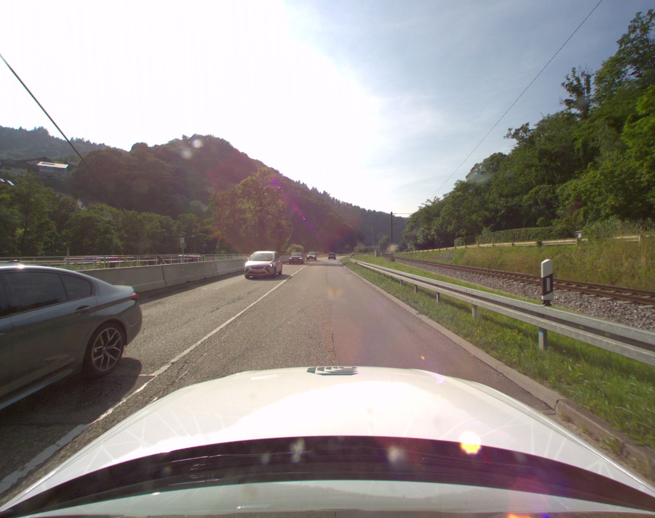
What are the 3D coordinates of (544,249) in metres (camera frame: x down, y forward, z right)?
(-0.63, 19.96, 14.15)

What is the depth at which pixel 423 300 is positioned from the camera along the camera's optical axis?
28.3ft

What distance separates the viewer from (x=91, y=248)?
2829 inches

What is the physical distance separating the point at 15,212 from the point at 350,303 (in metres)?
64.6

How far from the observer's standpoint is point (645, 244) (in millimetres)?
12153

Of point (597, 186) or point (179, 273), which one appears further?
point (597, 186)

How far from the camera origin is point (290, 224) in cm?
6912

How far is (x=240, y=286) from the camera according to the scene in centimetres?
1418

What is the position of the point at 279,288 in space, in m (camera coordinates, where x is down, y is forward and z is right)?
(1.26, 13.60, -2.15)

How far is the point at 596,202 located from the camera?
62.3 ft

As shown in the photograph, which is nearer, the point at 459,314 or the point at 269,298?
the point at 459,314

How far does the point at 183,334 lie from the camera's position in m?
5.91

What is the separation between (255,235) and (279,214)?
7.09 metres

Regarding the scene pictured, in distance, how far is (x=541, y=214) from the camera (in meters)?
38.0

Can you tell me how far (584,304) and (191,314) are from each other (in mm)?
10845

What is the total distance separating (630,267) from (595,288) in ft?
7.39

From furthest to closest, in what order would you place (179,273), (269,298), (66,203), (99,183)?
(66,203)
(99,183)
(179,273)
(269,298)

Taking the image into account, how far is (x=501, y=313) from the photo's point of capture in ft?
17.1

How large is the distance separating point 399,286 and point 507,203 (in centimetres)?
4243

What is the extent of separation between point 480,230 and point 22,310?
50.1m

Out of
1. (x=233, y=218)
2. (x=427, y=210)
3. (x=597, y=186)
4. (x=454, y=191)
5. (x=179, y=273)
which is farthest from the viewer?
(x=427, y=210)

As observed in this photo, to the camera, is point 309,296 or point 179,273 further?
point 179,273

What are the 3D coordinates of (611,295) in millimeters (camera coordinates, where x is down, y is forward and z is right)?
(1059, 9122, 8441)
